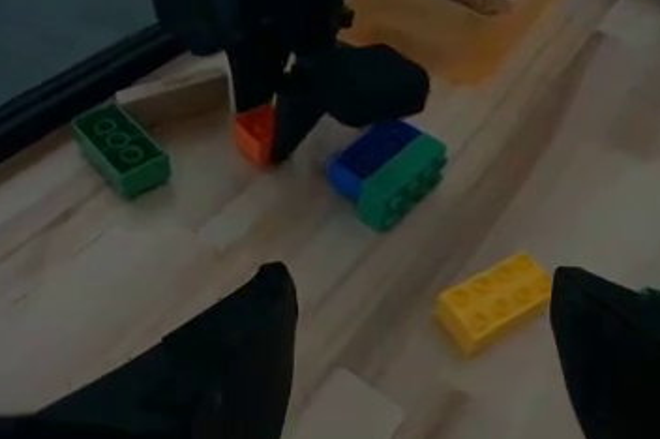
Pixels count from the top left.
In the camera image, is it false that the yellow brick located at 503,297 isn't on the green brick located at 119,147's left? no
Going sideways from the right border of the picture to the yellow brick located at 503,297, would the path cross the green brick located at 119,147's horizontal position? no
